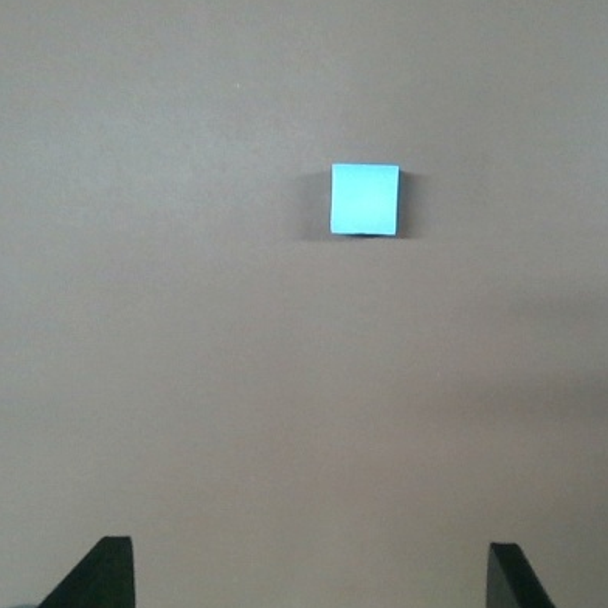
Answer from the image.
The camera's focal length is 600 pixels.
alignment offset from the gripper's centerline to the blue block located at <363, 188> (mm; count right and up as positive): [+23, +172]
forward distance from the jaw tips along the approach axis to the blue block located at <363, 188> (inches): 15.3
